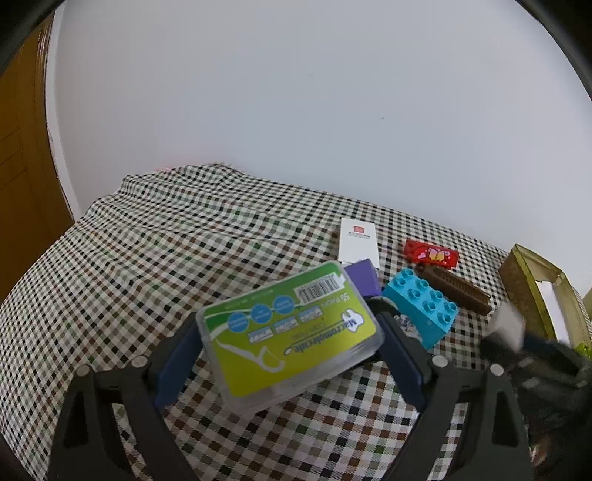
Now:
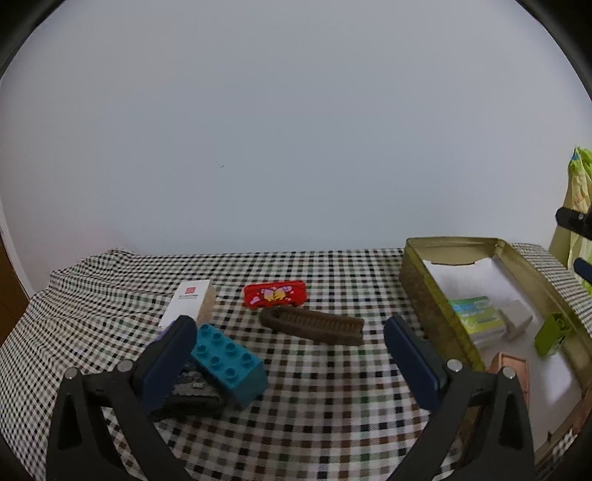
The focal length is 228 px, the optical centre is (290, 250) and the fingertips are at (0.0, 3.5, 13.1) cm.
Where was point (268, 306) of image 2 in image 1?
[428, 263]
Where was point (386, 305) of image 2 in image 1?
[494, 290]
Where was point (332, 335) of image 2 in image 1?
[476, 303]
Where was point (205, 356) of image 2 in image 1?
[417, 300]
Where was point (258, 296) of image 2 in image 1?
[425, 253]
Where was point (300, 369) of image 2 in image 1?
[454, 325]
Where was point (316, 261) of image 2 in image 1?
[443, 234]
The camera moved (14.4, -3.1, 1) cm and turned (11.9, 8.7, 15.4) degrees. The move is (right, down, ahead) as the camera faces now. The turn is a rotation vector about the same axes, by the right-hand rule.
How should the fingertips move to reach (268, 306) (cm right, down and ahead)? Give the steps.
In image 1: (428, 263)
Lens distortion: too large to triangulate
Estimated depth ≈ 21.9 cm
Right of the camera = (x − centre x) × depth ÷ focal length = (268 − 290) × 21.9 ÷ 228 = -2.1 cm
Down from the camera = (y − centre y) × depth ÷ focal length = (306 − 250) × 21.9 ÷ 228 = 5.4 cm
Offset = (right, down, depth) − fingertips = (-2.1, 5.4, 21.9) − (0.0, 3.5, 13.1) = (-2.1, 1.9, 8.8) cm
Would closing now pinch that exact spot? no
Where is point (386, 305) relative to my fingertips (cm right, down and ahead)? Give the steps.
In image 1: (494, 290)
Lens distortion: too large to triangulate
Estimated depth ≈ 22.9 cm
Right of the camera ≈ 10.6 cm
Down from the camera ≈ 6.0 cm
Offset = (right, down, depth) − fingertips = (10.6, 6.0, 22.9) − (0.0, 3.5, 13.1) = (10.6, 2.5, 9.8) cm
Would closing now pinch that exact spot? no
